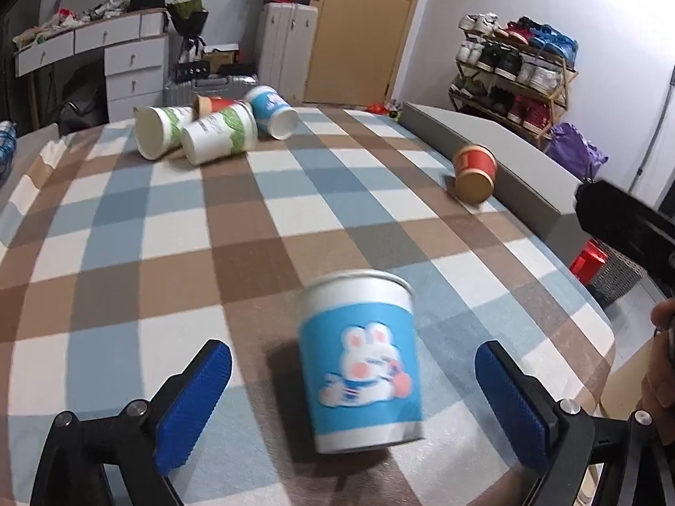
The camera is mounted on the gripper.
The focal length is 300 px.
Prompt: To bring the blue paper cup at (357, 333) toward the red cup at (475, 162), should the gripper drag it leftward in the image?
Response: No

Prompt: Which image half, left or right, should the arm drop a lid in so it shares a side with the red cup at (475, 162)?
Response: Right

Prompt: Suppose you skip the blue paper cup at (357, 333) except when it is farther from the camera than the red cup at (475, 162). Do you skip the blue paper cup at (357, 333)?
Response: Yes

Prompt: Suppose scene points in front of the lens get negative z values. Which object's z is the minimum of the two, the red cup at (475, 162) or the blue paper cup at (357, 333)?
Response: The red cup

